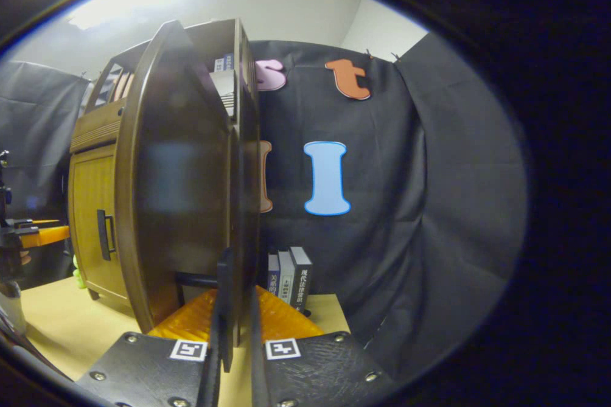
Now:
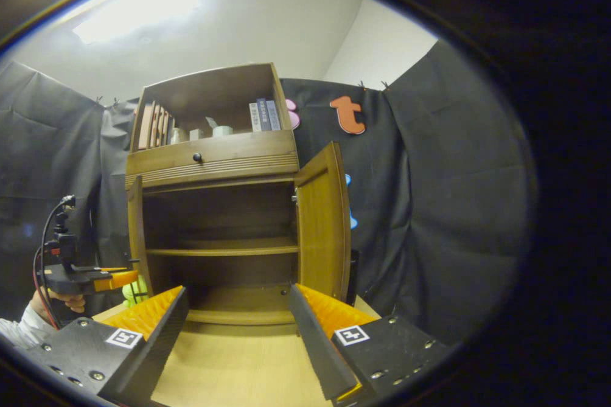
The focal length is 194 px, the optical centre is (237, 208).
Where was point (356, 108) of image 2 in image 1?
[358, 72]
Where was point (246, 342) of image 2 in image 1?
hidden
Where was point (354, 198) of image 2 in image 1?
[349, 174]
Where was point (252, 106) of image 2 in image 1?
[218, 61]
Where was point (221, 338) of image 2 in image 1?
hidden
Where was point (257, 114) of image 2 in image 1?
[223, 69]
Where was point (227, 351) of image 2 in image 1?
hidden
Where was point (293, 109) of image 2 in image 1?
[278, 69]
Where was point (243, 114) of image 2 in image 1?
hidden
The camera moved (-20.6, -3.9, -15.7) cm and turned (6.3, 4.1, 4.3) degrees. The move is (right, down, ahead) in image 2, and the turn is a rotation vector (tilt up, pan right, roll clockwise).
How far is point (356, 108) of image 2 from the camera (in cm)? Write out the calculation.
Same point in image 1: (358, 72)
Lens distortion: too large to triangulate
Depth: about 81.3 cm
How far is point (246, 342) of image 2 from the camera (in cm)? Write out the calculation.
Same point in image 1: hidden, so can't triangulate
Depth: about 48.4 cm
